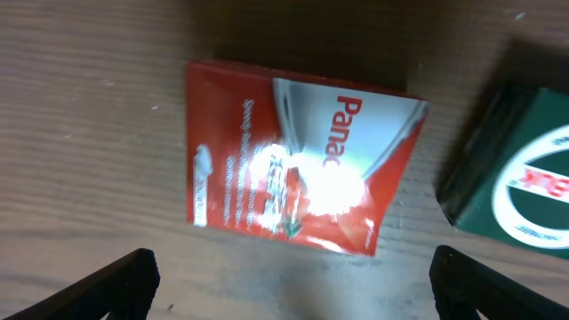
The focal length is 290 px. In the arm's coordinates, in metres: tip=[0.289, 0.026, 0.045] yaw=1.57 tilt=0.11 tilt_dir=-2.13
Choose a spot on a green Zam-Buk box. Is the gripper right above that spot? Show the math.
Green Zam-Buk box: pixel (502, 196)
Spot straight below the gripper: (291, 214)
Error right in the image: about 0.085 m
Error up in the image: about 0.011 m
Image right, in the arm's axes = (cos(yaw), sin(yaw)) = (cos(1.57), sin(1.57)) = (0.001, 1.000)
Image up, in the arm's axes = (-sin(yaw), cos(yaw)) = (-1.000, 0.001)
Move = error right * image right + error up * image up = 0.085 * (0.001, 1.000) + 0.011 * (-1.000, 0.001) = (-0.011, 0.085) m
Target = tip + move = (0.289, 0.026) + (-0.011, 0.085) = (0.278, 0.111) m
Length of the move = sqrt((-0.011)^2 + 0.085^2) = 0.086 m
Lined up (within 0.02 m)? 0.086 >= 0.02, so no
